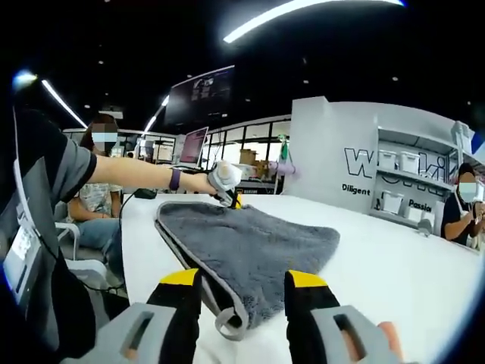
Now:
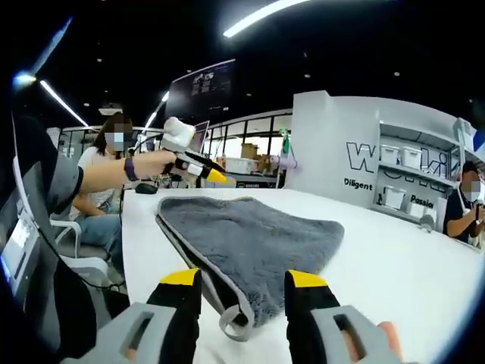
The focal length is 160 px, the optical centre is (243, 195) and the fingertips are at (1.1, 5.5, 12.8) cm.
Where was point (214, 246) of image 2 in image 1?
[212, 252]
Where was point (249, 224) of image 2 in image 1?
[246, 230]
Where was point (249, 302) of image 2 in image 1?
[244, 304]
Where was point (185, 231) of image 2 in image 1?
[183, 237]
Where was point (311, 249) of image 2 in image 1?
[307, 255]
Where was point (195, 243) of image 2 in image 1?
[193, 248]
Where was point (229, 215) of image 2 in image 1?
[227, 222]
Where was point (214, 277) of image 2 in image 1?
[210, 281]
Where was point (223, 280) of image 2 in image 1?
[220, 284]
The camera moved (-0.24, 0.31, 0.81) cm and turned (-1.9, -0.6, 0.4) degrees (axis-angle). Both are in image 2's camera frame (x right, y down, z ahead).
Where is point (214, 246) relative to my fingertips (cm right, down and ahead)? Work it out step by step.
In image 1: (212, 252)
Lens distortion: small
Without the rotation = (212, 252) rotated by (1.9, 0.6, -0.4) degrees = (214, 246)
Disparity in x = 214 - 214 = 0 px, too small to triangulate
Estimated depth ≈ 21.1 cm
Right of the camera ≈ -4.0 cm
Down from the camera ≈ 7.1 cm
Offset = (right, down, depth) - fingertips = (-4.0, 7.1, 21.1) - (1.1, 5.5, 12.8) = (-5.1, 1.6, 8.3) cm
Is that point where the fingertips would close? no
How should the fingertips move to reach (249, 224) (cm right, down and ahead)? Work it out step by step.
In image 1: (246, 230)
Lens distortion: small
Without the rotation = (246, 230) rotated by (1.9, 0.6, -0.4) degrees = (248, 224)
Disparity in x = 248 - 249 = -1 px, too small to triangulate
Estimated depth ≈ 31.7 cm
Right of the camera = (x - centre x) · depth / focal length = (249 - 243) · 31.7 / 160 = 1.2 cm
Down from the camera = (y - centre y) · depth / focal length = (224 - 195) · 31.7 / 160 = 5.7 cm
Offset = (right, down, depth) - fingertips = (1.2, 5.7, 31.7) - (1.1, 5.5, 12.8) = (0.1, 0.2, 18.9) cm
Is that point where the fingertips would close? no
